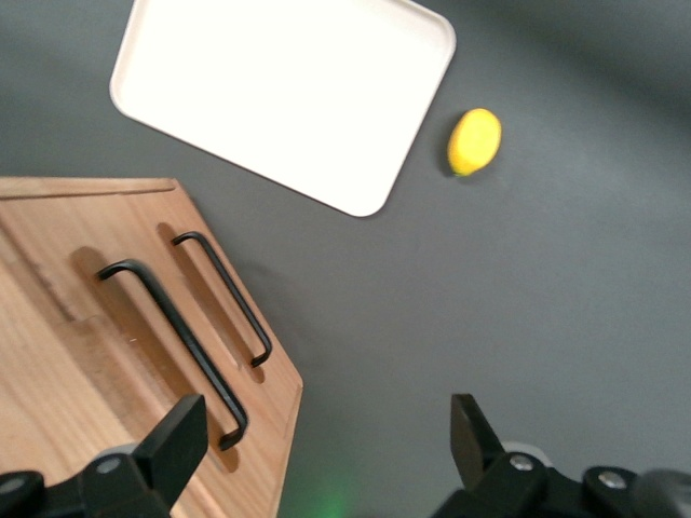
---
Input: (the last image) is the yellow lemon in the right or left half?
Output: right
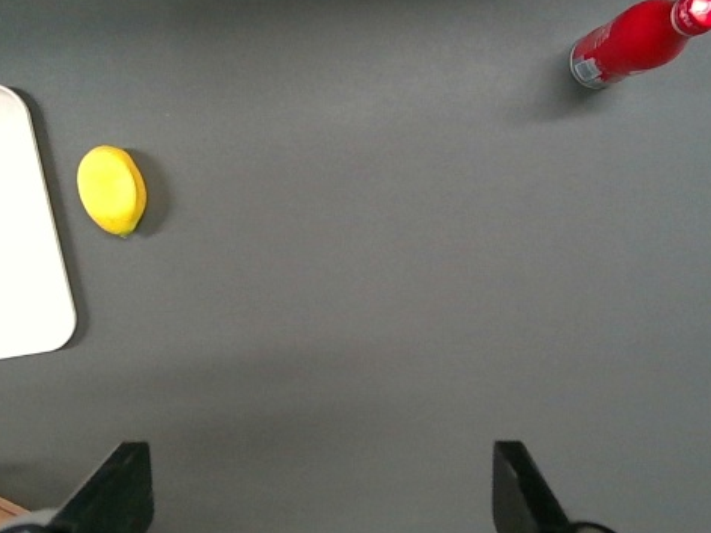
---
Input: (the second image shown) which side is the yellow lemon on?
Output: left
